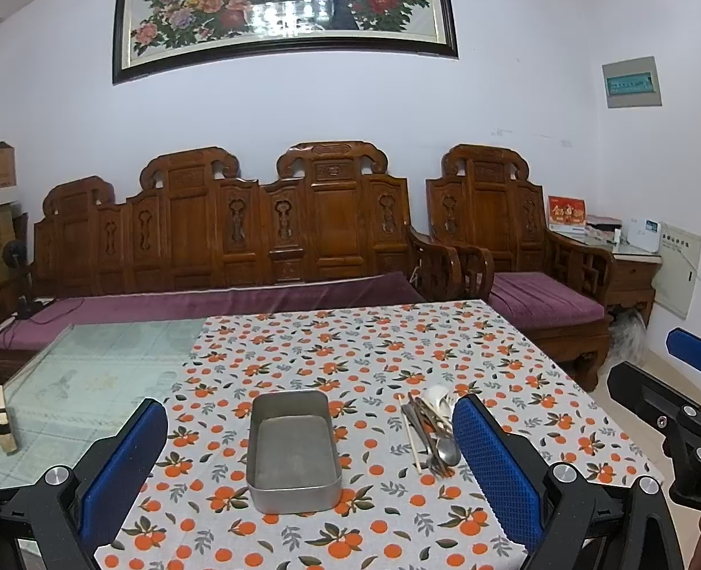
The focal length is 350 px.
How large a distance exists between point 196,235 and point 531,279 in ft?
5.348

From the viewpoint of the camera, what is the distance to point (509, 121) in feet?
5.389

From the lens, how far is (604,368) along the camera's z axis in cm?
146.3

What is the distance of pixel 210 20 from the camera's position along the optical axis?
4.309 ft

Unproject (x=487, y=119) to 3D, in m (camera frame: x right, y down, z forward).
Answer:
(0.749, -0.874, 1.634)

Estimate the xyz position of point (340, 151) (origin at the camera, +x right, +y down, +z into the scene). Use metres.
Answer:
(-0.037, -0.631, 1.587)

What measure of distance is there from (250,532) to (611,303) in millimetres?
1660

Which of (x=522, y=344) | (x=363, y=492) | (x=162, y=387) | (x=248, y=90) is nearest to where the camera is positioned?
(x=363, y=492)

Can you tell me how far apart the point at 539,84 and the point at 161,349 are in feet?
7.300

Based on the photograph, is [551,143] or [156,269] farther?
[551,143]

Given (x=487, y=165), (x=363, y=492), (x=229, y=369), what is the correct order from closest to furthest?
(x=363, y=492), (x=229, y=369), (x=487, y=165)

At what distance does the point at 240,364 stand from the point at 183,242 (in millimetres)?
1064

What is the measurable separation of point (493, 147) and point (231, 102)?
1.338 meters

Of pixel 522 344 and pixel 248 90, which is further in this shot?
pixel 248 90

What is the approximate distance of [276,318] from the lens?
971 mm

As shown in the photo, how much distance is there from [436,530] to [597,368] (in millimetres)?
1404

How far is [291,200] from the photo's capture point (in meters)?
1.602

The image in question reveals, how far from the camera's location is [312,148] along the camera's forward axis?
1573 millimetres

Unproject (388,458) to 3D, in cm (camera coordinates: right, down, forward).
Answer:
(6.1, 25.7, 48.0)

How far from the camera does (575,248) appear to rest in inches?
57.75

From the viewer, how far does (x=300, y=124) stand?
1.557m

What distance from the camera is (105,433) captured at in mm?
485
